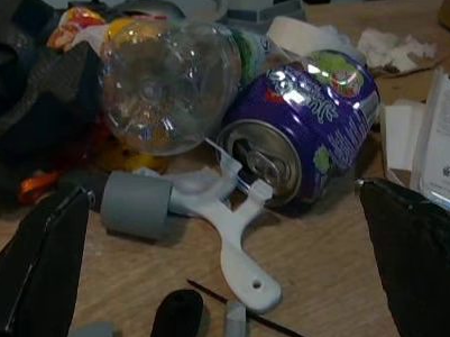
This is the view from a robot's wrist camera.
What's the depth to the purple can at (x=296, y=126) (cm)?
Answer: The depth is 23.1 cm.
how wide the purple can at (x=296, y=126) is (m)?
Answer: I'd put it at 0.067 m.
